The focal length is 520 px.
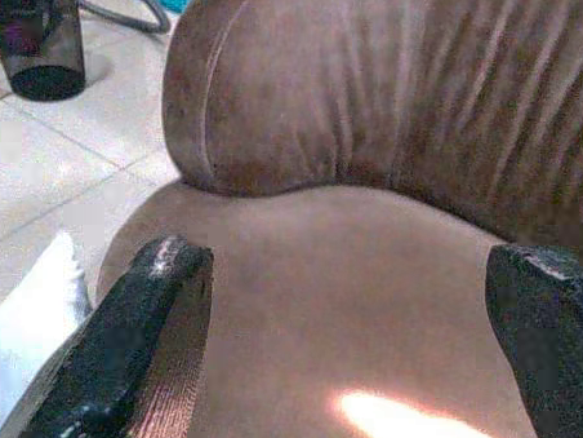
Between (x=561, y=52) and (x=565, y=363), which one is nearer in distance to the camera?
(x=565, y=363)

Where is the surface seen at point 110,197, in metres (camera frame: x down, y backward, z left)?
(-0.049, -1.195, 0.407)

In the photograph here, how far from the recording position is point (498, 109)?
63.2 centimetres

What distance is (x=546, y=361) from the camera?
3.17 inches

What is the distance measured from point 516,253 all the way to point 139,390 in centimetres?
6.5

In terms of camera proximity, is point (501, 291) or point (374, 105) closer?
point (501, 291)

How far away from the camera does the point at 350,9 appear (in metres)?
0.62

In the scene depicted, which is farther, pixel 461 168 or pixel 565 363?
pixel 461 168

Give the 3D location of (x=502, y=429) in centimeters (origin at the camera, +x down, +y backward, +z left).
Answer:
(18.3, -44.9, -18.4)

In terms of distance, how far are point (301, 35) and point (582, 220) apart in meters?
0.40

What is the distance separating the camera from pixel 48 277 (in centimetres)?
56.7

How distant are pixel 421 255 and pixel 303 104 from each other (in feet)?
0.76

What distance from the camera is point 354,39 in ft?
2.08

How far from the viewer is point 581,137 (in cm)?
59.5

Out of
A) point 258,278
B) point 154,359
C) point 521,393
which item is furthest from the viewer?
point 258,278

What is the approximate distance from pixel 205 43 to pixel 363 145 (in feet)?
0.79

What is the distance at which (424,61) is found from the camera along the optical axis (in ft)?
2.13

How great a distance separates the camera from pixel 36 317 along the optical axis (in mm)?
529

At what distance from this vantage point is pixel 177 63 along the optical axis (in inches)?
23.84

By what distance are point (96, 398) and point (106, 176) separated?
4.138 ft

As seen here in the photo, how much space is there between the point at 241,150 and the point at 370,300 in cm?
24.0

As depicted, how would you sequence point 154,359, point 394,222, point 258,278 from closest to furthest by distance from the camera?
point 154,359, point 258,278, point 394,222

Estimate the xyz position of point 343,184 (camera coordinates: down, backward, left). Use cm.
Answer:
(-4.9, -73.7, -7.4)
